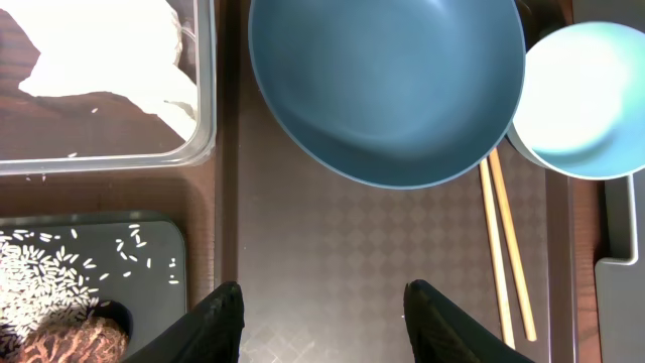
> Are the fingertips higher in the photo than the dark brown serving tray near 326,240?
No.
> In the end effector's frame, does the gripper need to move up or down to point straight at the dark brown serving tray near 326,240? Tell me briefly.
Move down.
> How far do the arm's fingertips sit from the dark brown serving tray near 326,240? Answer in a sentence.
From the end effector fingertips to the dark brown serving tray near 326,240 it is 161 mm.
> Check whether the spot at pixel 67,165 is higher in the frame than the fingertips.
Yes.
